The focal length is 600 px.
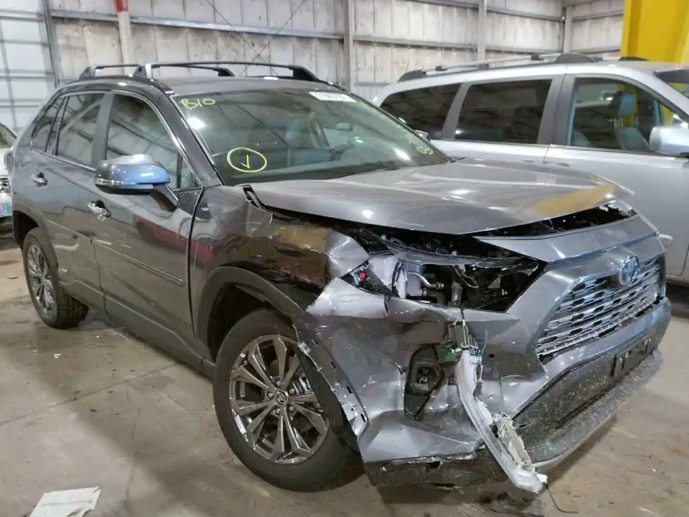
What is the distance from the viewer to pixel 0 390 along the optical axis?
344 centimetres

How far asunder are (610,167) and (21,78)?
849cm

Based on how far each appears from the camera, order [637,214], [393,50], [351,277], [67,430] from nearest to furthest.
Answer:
[351,277]
[637,214]
[67,430]
[393,50]

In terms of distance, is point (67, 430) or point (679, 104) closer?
point (67, 430)

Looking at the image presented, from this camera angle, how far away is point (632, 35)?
701 centimetres

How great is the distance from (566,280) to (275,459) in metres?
1.28

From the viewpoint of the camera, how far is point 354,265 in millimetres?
1902

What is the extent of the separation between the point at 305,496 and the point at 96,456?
3.42ft

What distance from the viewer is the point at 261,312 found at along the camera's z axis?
2288mm

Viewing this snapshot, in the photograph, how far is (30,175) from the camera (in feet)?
13.0

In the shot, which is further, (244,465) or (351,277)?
(244,465)

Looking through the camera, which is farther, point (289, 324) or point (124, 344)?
point (124, 344)

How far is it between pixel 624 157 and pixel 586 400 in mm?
2639

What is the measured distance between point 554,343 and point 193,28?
1000 cm

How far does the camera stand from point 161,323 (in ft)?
9.63

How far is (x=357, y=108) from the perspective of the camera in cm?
347

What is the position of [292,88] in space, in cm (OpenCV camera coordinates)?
(-28, -93, 332)

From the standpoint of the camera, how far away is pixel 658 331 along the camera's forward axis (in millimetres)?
2476

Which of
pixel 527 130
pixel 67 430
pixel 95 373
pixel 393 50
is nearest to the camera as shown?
pixel 67 430

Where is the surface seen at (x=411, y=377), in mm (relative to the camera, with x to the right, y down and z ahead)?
(210, 370, 1878)

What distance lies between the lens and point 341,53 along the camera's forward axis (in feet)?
41.2

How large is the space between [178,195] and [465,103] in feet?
10.9

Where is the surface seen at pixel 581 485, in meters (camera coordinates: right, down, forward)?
(0.96, 0.92, 2.43)
